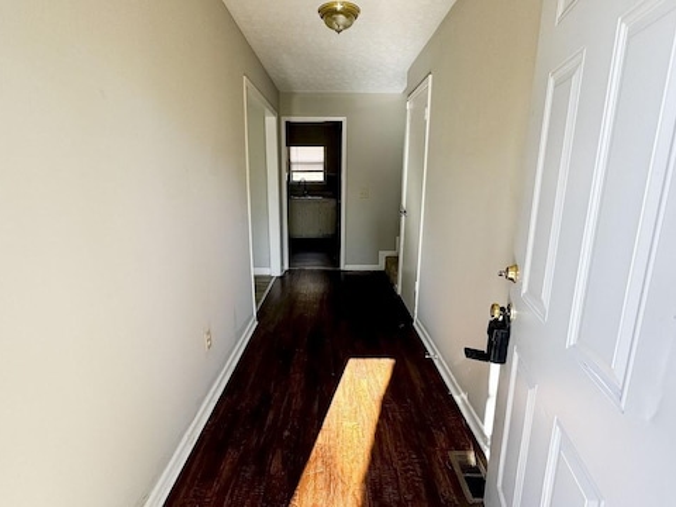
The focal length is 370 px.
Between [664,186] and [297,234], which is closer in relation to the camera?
[664,186]

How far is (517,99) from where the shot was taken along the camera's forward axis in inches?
60.9

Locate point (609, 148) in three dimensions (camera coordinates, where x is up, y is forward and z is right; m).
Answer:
(0.19, 0.71, 0.50)

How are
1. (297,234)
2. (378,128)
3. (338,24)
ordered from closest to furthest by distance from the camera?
(338,24) → (378,128) → (297,234)

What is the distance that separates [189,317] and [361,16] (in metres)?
2.12

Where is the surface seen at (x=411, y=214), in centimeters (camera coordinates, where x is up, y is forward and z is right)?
(35, 344, 67)

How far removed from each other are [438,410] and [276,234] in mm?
3053

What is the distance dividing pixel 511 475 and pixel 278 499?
924 mm

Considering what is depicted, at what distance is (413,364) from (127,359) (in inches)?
75.4

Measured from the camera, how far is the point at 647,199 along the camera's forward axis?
1.97 ft

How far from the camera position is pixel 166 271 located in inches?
61.9

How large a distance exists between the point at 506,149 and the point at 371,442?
152cm

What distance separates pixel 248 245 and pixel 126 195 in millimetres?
1746

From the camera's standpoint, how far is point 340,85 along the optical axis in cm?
421

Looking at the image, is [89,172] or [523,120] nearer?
[89,172]

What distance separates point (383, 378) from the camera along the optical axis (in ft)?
8.11

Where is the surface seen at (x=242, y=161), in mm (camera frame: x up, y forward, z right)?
(684, 2761, -707)

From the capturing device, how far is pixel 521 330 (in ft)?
3.58

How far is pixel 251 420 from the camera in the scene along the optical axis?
2003 millimetres

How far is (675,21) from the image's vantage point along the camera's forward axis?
1.80 feet

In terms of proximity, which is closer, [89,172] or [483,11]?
[89,172]

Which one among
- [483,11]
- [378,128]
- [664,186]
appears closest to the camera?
[664,186]

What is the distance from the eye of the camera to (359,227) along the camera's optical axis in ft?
16.4
